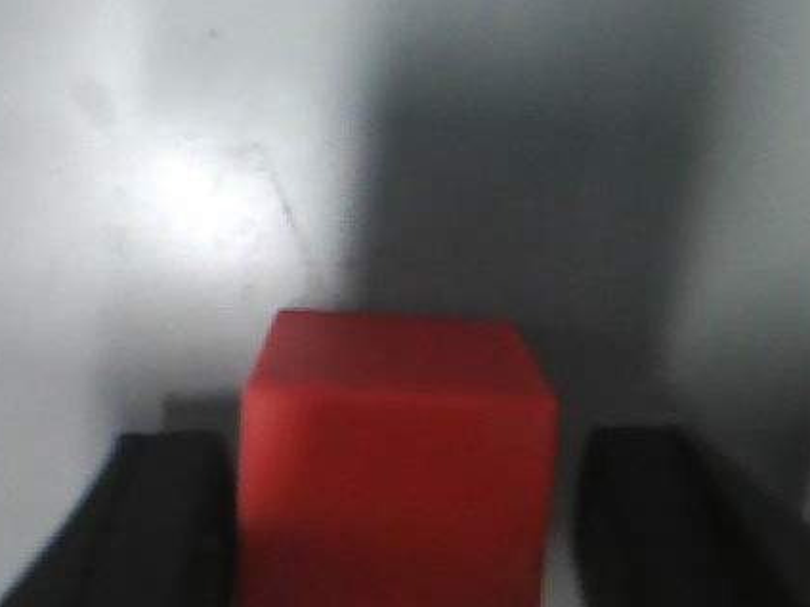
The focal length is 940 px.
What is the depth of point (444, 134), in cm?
13.3
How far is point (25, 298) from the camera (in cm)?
13.8
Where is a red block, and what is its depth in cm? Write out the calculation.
Pixel: (398, 436)
Endpoints: (240, 493), (547, 507)
Size in the image = √((547 − 240)² + (507 − 493)²) = 307 px
Real size ≈ 3.4 cm
Depth = focal length × real size ÷ size in the image = 940 × 3.4 ÷ 307 = 10.4 cm
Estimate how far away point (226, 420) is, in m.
0.14
